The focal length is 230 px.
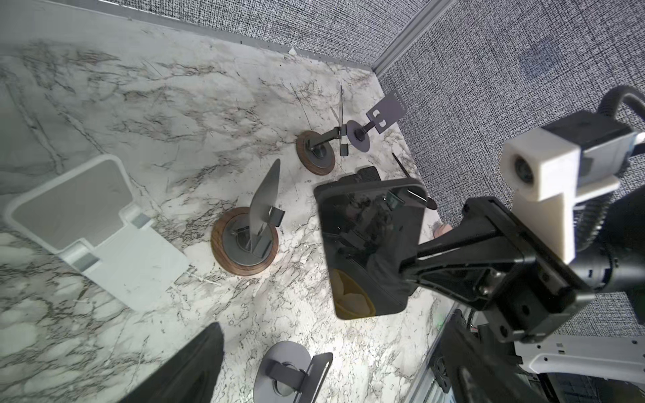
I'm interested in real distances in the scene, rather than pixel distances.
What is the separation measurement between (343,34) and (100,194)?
636mm

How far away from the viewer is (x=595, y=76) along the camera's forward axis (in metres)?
0.489

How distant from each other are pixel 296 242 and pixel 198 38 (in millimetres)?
362

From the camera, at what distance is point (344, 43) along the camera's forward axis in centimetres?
63.3

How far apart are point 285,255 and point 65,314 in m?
0.230

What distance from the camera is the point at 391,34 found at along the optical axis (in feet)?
2.275

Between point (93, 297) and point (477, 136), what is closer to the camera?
point (93, 297)

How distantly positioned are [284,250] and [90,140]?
261 mm

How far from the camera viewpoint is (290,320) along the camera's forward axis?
1.086 ft

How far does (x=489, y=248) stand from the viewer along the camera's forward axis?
169mm

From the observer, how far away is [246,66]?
42.6 centimetres

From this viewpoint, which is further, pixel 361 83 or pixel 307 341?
pixel 361 83

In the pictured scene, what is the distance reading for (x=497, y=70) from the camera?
0.595 meters

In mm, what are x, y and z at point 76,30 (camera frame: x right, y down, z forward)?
(-315, -202, 278)

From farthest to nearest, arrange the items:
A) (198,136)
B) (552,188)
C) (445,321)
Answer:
1. (445,321)
2. (198,136)
3. (552,188)

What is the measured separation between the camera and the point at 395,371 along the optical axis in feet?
1.387

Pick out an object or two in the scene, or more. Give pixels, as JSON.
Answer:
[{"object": "wood-based phone stand", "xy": [249, 230]}]

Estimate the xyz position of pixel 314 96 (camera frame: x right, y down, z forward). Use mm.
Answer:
(-42, -239, 524)
